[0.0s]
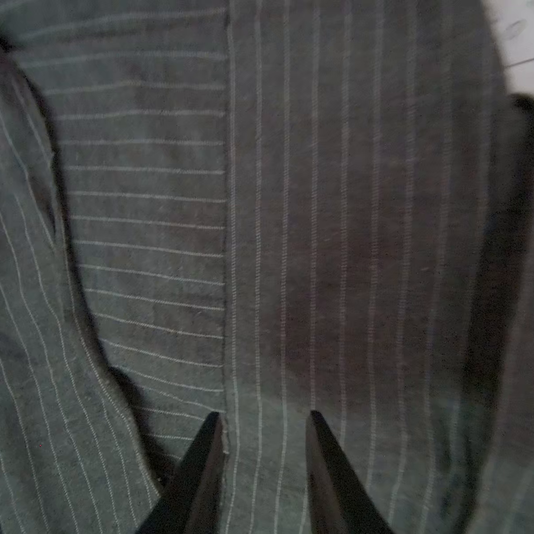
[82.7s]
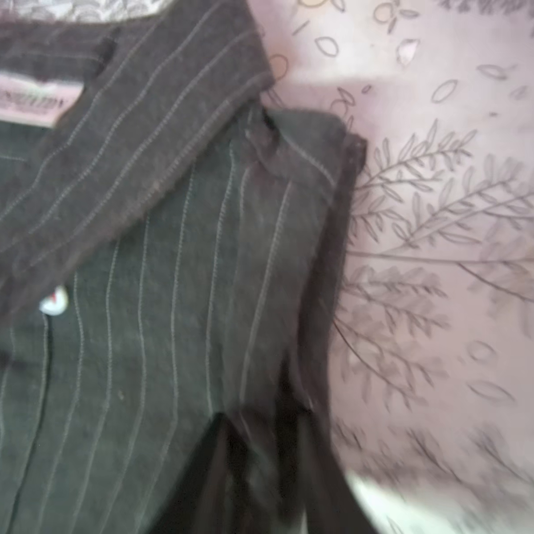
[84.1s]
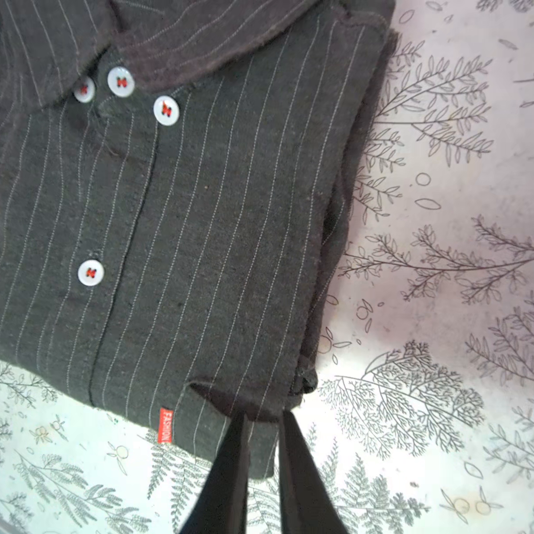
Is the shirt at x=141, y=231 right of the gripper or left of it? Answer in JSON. {"value": "left"}
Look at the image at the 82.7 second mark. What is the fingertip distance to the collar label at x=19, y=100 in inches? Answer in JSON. {"value_in": 5.5}
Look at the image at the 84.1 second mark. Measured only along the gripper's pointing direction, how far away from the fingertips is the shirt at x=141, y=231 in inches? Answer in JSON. {"value_in": 2.7}
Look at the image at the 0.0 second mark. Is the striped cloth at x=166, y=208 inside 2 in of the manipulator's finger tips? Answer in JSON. {"value": false}
